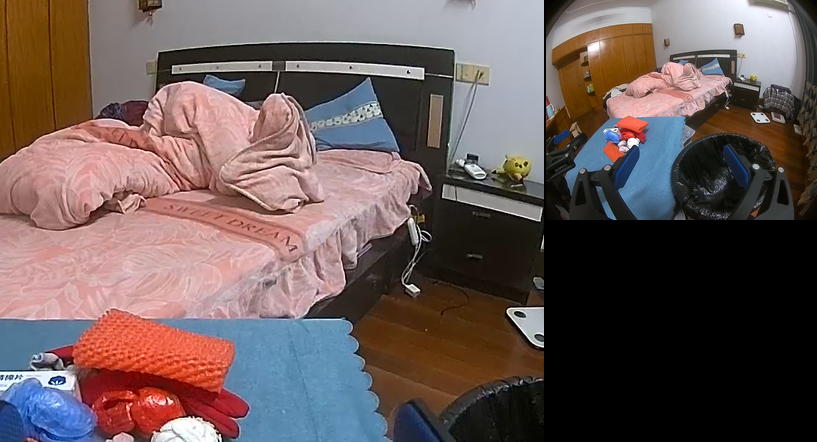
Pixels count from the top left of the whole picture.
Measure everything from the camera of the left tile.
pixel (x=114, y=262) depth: 0.87 meters.
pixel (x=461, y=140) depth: 2.09 meters.
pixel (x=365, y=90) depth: 2.16 meters.
